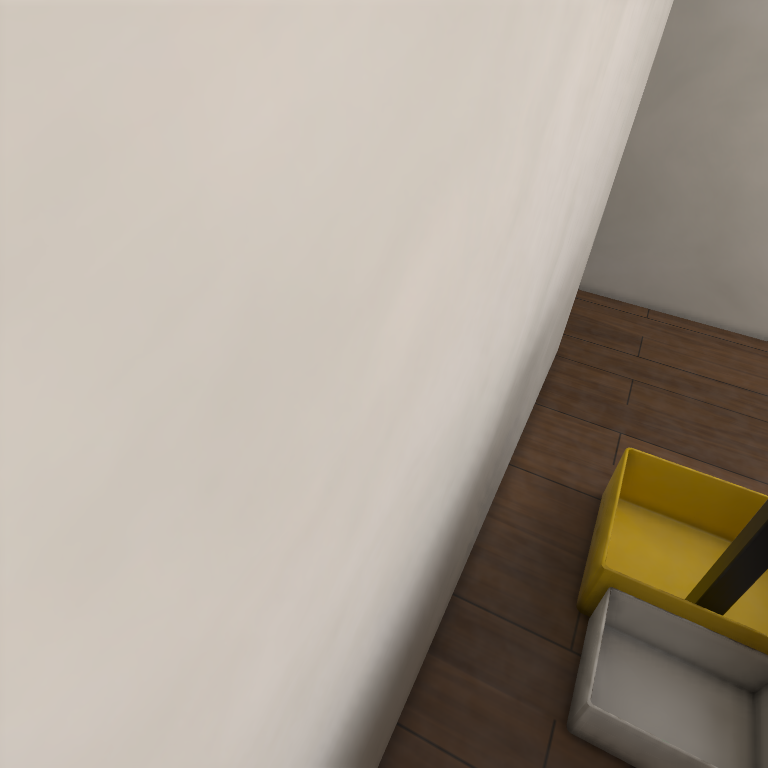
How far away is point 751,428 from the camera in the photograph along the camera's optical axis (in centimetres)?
162.5

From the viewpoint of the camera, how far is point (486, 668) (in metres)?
1.055

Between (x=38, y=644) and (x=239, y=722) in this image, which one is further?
(x=239, y=722)

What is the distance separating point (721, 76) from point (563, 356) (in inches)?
37.22

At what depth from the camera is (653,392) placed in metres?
1.728

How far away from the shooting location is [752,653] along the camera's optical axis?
985 millimetres

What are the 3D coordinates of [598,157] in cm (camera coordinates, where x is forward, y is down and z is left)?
(85.1, -35.5, -33.7)

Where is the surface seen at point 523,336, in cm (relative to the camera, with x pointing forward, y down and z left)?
(73.3, -6.4, -18.9)

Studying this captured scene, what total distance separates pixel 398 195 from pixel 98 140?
4.95 inches

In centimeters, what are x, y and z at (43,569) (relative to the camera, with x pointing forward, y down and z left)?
(10.3, 3.5, 6.5)

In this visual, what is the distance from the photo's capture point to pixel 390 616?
0.502m

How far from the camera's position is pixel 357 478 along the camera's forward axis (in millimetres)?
265

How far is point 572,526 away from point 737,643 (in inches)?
15.74

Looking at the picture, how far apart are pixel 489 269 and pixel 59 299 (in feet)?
1.081

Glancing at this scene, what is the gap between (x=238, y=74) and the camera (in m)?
0.106

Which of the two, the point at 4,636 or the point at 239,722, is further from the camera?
the point at 239,722

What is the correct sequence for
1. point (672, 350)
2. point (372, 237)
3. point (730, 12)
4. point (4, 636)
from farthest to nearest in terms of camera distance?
point (672, 350)
point (730, 12)
point (372, 237)
point (4, 636)

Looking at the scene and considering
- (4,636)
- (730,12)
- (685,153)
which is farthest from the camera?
(685,153)

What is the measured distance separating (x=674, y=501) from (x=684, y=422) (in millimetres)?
410

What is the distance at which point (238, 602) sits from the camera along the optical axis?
18.8 centimetres

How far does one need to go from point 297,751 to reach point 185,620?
0.812 ft

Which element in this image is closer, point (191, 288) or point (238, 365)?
point (191, 288)

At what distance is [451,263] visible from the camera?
28.9 cm
